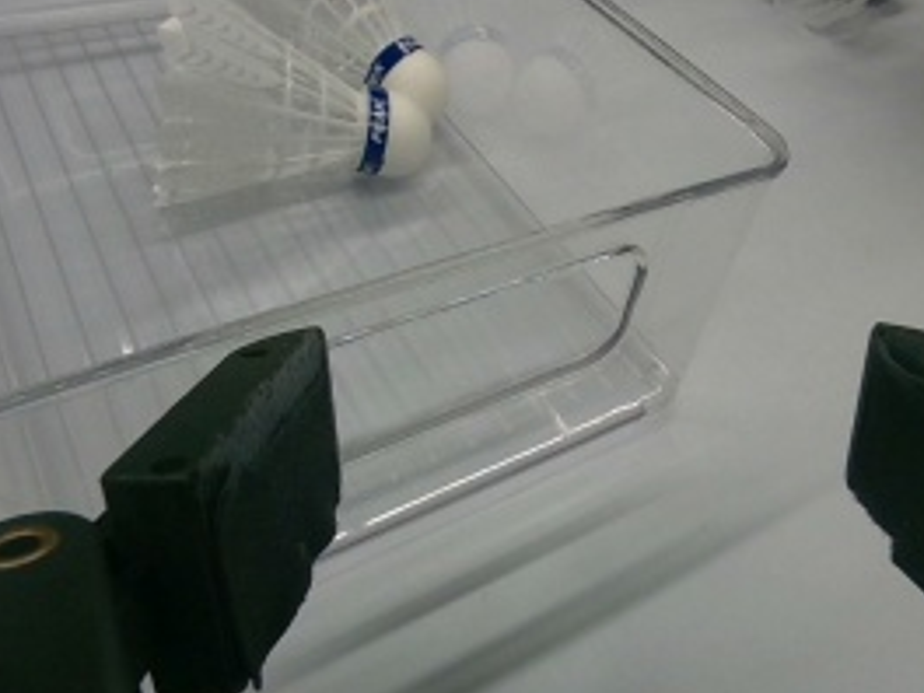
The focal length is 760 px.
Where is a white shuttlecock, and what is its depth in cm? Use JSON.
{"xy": [267, 120], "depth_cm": 20.7}
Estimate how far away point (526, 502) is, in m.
0.18
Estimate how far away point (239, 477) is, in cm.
7.4
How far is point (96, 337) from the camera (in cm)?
19.5
